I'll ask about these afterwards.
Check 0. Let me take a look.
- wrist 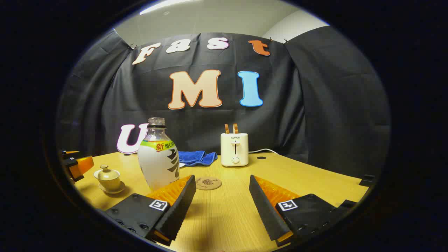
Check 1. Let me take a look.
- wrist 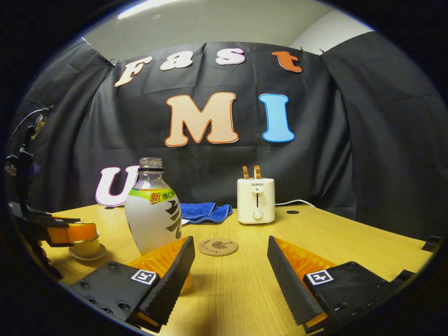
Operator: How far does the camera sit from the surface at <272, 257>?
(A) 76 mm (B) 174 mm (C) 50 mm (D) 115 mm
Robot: D
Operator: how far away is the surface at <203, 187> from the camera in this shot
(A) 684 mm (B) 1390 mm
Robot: A
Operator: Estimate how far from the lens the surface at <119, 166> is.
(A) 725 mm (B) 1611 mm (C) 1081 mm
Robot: A
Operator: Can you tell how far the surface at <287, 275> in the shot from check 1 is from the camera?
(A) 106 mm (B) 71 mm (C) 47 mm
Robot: B
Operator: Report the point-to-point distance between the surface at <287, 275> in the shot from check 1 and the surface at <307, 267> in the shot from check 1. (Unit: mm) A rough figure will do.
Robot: 18 mm
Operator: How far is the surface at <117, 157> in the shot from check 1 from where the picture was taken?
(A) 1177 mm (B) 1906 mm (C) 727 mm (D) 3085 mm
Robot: C
